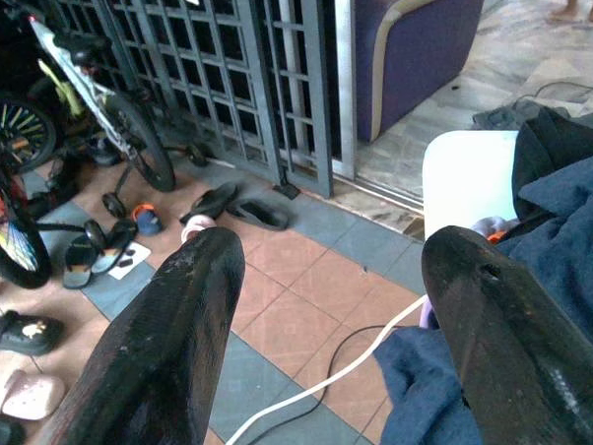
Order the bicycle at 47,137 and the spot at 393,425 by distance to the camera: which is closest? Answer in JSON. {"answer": "spot at 393,425"}
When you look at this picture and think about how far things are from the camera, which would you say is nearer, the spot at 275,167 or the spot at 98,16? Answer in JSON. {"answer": "spot at 275,167"}
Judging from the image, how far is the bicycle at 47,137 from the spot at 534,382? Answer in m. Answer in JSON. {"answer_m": 1.85}
